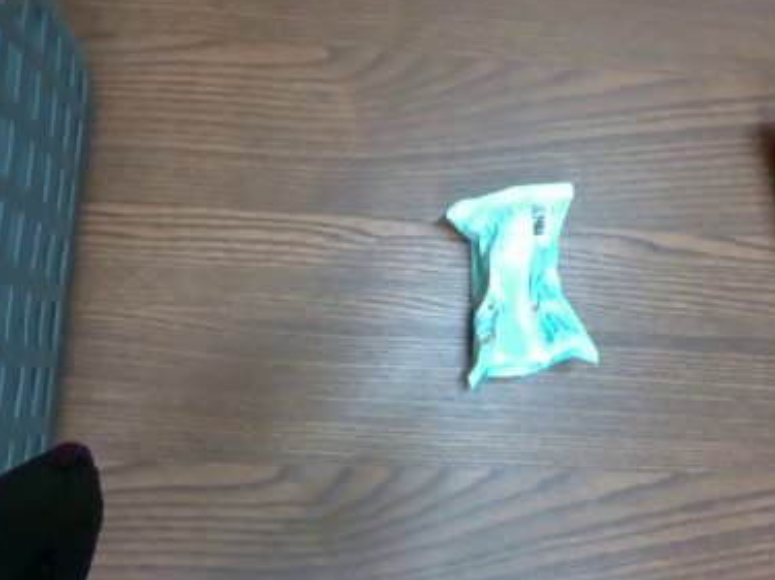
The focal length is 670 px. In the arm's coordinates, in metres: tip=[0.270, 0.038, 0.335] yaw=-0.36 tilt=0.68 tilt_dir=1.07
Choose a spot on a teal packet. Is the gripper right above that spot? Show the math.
Teal packet: pixel (532, 335)
Spot straight below the gripper: (378, 414)
Offset right in the picture ≈ 0.095 m
Offset up in the picture ≈ 0.050 m
Picture right, in the arm's axes = (cos(yaw), sin(yaw)) = (cos(-0.36), sin(-0.36)) = (0.936, -0.352)
Picture up, in the arm's axes = (-sin(yaw), cos(yaw)) = (0.352, 0.936)
Move = offset right × picture right + offset up × picture up = 0.095 × (0.936, -0.352) + 0.050 × (0.352, 0.936) = (0.107, 0.013) m
Goal = tip + move = (0.270, 0.038) + (0.107, 0.013) = (0.377, 0.051) m
Length of the move = √(0.107² + 0.013²) = 0.108 m
Lined up (within 0.02 m)? 0.108 ≥ 0.02, so no
